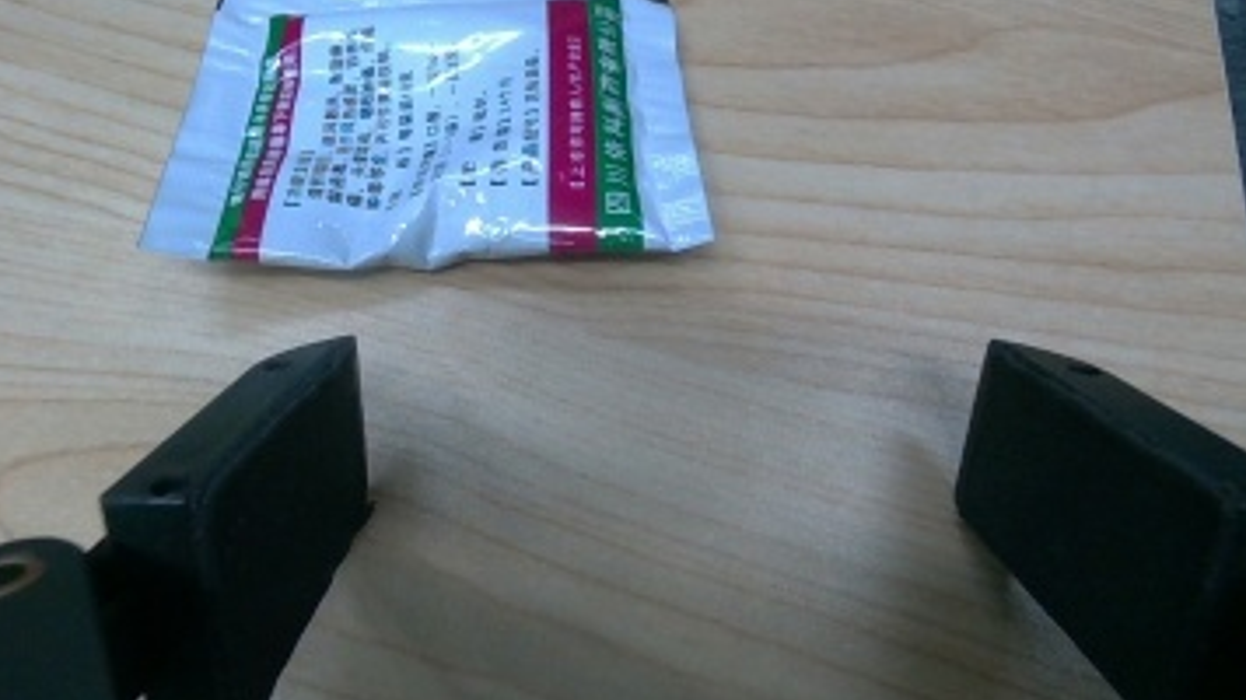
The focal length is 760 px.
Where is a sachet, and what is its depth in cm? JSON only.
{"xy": [432, 124], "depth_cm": 12.3}
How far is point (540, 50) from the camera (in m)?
0.13
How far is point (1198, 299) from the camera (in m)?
0.11
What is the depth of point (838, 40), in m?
0.14
